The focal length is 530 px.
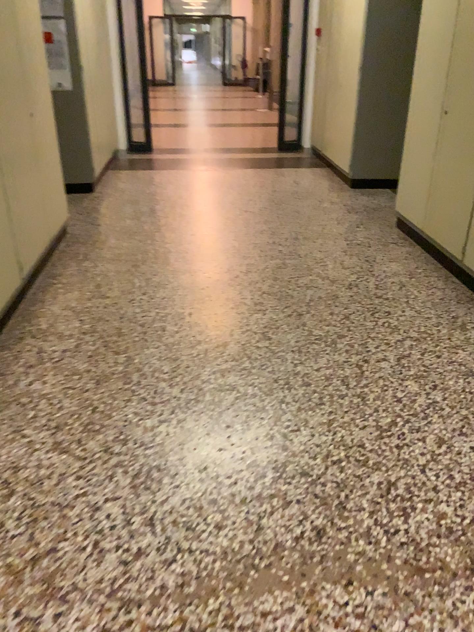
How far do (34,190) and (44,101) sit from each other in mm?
766

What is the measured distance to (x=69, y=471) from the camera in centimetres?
187

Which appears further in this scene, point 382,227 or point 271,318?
point 382,227

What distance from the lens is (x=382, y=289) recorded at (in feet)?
10.8

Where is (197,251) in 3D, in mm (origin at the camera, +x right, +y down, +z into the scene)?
(-284, -422, 3877)

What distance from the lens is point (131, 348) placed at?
2645 mm

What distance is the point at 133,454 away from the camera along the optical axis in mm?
1948

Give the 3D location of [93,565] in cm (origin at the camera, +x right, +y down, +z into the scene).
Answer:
(-41, 74, 153)

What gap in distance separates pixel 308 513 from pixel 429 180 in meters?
2.65

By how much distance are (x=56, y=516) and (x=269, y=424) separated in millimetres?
849

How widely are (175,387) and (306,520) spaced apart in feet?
2.91

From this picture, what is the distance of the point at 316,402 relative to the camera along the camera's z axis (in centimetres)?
225

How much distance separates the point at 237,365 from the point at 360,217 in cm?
265

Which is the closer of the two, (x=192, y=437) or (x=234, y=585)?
(x=234, y=585)

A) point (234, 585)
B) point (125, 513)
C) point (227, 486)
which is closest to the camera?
point (234, 585)

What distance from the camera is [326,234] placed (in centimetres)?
424

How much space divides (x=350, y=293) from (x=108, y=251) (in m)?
1.79

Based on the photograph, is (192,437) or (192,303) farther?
(192,303)

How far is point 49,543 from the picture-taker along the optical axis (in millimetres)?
1601

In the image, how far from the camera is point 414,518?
5.53ft

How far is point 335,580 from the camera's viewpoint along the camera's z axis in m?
1.49

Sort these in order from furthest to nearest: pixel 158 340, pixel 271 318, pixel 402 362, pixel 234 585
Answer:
pixel 271 318, pixel 158 340, pixel 402 362, pixel 234 585

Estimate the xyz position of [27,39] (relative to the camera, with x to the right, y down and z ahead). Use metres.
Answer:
(-1.25, -1.61, 3.14)
